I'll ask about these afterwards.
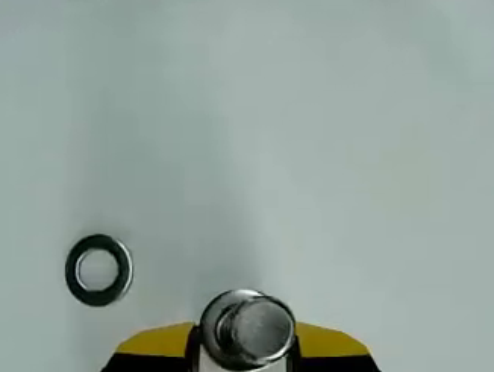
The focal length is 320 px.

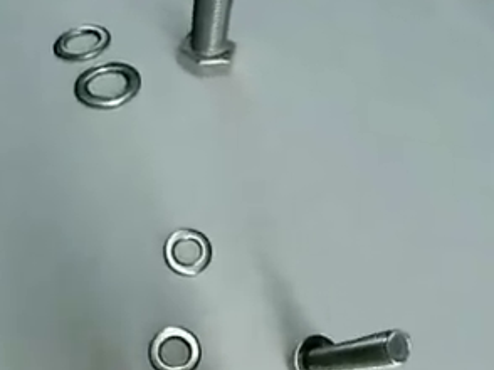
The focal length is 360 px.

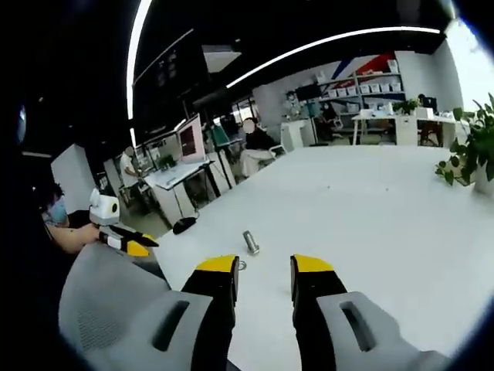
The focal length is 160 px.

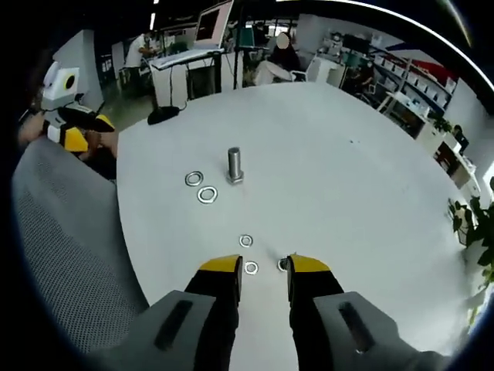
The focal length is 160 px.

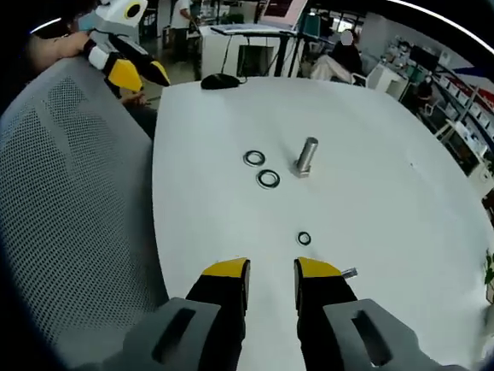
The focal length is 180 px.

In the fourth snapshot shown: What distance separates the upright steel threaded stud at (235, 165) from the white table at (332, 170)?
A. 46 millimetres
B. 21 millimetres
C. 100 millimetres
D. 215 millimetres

D

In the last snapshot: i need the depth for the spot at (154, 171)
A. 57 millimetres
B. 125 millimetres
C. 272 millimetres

C

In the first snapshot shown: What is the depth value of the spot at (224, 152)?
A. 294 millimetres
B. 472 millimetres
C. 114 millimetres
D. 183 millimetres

D

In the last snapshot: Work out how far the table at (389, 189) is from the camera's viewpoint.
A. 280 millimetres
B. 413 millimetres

A

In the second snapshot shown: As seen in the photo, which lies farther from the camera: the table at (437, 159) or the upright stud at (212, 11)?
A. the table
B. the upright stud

A

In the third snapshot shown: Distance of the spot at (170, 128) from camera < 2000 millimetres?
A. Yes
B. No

B

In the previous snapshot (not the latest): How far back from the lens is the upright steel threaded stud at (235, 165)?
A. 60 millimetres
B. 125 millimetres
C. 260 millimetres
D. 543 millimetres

C

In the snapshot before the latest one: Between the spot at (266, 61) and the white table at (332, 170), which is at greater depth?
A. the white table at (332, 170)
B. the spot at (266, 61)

B

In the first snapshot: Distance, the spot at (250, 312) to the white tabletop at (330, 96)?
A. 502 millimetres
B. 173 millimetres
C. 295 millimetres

B

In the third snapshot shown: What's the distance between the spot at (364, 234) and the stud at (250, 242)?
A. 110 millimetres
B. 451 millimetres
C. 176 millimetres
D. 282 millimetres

D

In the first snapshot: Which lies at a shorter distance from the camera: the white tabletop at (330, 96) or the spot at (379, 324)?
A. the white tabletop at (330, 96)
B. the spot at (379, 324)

B

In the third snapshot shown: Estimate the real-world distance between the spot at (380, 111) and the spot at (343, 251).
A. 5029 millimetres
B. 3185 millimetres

B

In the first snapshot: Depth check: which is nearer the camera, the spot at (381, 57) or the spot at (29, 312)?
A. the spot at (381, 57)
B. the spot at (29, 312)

B

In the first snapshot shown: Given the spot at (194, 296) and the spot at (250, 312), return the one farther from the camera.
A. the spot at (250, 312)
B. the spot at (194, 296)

B

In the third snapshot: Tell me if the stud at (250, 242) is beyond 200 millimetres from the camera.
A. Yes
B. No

A

